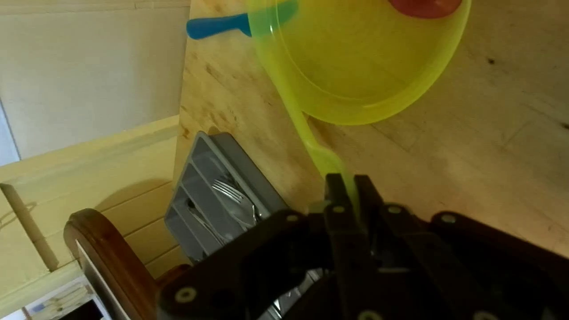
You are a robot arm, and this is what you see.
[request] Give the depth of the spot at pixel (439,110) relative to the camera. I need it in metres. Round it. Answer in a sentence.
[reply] From the viewpoint of this photo, the spot at pixel (439,110) is 0.24 m away.
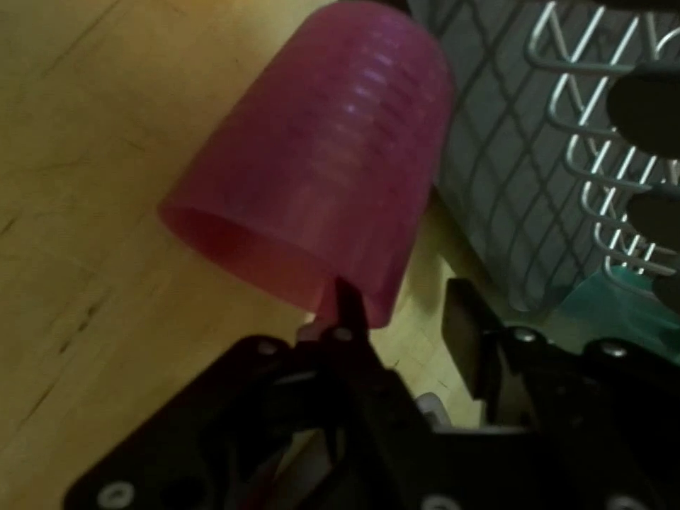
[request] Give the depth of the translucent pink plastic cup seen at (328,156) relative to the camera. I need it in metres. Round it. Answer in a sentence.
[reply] From the viewpoint of this photo, the translucent pink plastic cup seen at (328,156) is 0.14 m away.
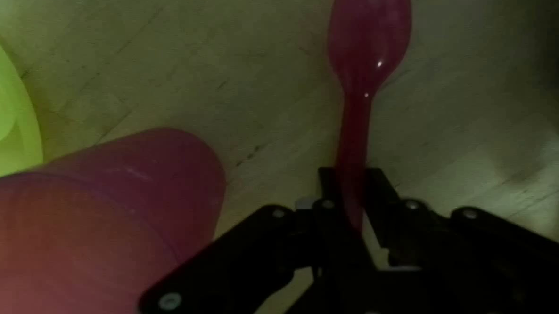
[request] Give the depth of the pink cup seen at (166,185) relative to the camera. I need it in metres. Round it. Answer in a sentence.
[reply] From the viewpoint of this photo, the pink cup seen at (166,185) is 0.12 m away.
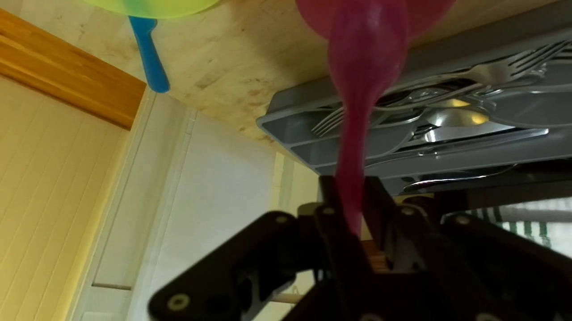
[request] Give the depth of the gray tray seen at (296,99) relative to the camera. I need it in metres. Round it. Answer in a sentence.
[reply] From the viewpoint of this photo, the gray tray seen at (296,99) is 0.34 m away.
